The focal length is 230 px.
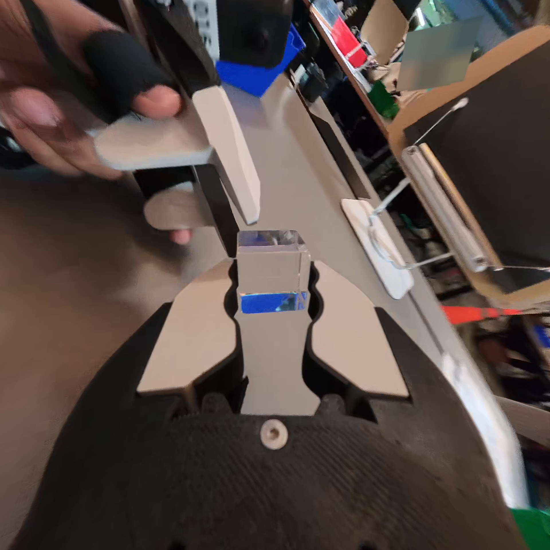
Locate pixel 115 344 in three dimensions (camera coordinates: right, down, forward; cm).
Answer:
(-9.6, 4.1, 13.8)

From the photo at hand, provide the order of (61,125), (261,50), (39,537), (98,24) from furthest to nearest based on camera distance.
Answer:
(261,50) → (61,125) → (98,24) → (39,537)

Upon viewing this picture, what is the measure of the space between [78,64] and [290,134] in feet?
1.340

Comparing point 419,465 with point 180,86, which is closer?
point 419,465

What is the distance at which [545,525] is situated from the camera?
21.6 cm

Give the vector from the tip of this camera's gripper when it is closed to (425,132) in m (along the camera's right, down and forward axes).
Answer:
(0.229, -0.210, 0.206)

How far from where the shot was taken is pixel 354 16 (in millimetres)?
2016

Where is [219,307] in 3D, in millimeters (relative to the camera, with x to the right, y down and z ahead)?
(-22, 13, 92)

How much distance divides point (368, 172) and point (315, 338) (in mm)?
2287

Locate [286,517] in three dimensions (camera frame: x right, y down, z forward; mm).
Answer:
(2, 42, 40)

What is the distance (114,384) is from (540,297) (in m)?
0.467

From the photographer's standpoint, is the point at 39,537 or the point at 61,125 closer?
the point at 39,537

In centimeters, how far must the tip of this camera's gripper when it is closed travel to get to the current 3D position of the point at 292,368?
11.8

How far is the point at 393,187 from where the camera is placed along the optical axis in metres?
1.902

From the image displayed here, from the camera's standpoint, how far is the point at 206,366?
2.70 inches

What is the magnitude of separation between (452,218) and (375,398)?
0.369 meters

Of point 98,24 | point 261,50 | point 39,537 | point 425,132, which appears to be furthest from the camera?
point 425,132

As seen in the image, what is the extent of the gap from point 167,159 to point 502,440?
0.774 meters

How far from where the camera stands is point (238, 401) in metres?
0.169

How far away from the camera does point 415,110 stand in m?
0.361

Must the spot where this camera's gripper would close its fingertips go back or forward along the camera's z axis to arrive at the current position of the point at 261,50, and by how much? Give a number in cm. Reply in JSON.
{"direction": "forward", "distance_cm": 1.9}

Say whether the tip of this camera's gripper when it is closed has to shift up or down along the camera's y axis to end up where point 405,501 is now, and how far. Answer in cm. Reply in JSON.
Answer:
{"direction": "down", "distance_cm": 4.8}

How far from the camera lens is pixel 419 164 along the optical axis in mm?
345

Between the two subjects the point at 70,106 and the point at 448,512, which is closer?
the point at 448,512

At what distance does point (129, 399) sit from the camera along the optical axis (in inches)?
2.37

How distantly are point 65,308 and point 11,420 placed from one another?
5.4cm

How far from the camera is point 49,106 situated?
0.339ft
